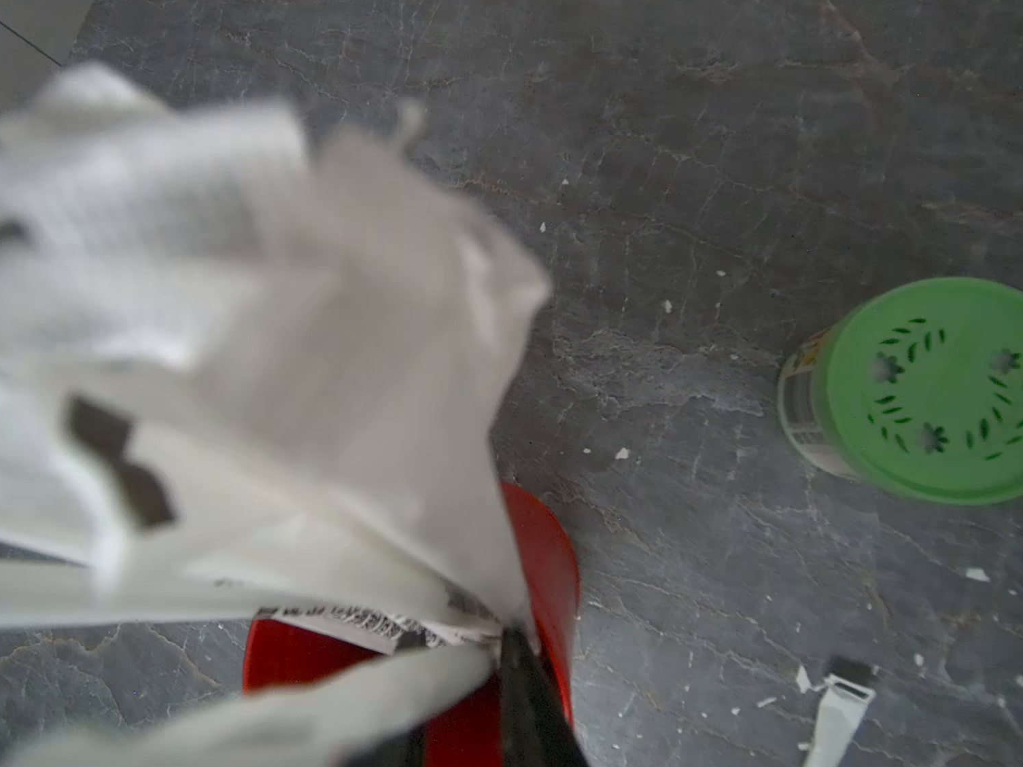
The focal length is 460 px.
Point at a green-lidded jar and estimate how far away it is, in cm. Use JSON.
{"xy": [956, 393], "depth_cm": 14.5}
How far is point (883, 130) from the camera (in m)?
0.198
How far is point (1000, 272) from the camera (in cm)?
18.4
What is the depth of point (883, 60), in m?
0.200
